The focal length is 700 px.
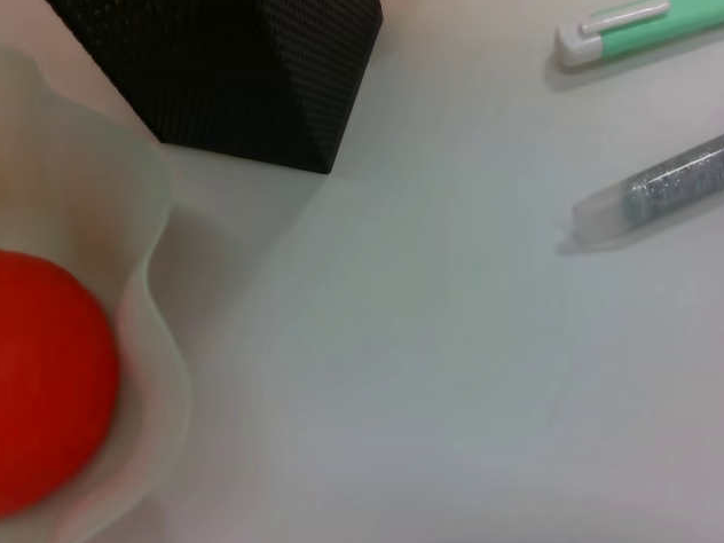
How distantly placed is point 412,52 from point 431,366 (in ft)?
0.403

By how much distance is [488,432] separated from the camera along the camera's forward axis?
0.700 feet

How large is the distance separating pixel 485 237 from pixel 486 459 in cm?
7.3

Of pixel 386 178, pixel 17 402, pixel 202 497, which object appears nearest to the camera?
pixel 17 402

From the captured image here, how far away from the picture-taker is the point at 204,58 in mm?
203

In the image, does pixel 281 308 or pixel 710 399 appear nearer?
pixel 710 399

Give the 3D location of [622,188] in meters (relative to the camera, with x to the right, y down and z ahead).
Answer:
(0.084, -0.027, 0.227)

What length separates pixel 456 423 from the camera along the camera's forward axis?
216 mm

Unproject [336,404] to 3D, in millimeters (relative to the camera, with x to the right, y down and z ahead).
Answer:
(-8, 43, 224)

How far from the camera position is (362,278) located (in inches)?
9.39

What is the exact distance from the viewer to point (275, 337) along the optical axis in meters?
0.236

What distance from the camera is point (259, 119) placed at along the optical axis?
0.229 m

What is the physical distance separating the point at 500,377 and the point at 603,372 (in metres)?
0.031

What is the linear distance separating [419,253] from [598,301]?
5.9cm

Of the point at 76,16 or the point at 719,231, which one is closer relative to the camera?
the point at 76,16

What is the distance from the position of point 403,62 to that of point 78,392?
0.164m

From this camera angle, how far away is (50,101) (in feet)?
0.708

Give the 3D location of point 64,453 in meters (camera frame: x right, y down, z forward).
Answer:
(-0.087, 0.054, 0.206)

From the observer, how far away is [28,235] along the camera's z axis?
257 mm

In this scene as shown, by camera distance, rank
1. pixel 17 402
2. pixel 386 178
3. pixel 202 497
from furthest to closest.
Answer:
pixel 386 178, pixel 202 497, pixel 17 402

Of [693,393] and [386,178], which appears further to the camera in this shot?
[386,178]

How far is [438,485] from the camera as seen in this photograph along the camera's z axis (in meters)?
0.210

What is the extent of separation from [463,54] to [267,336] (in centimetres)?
12.8
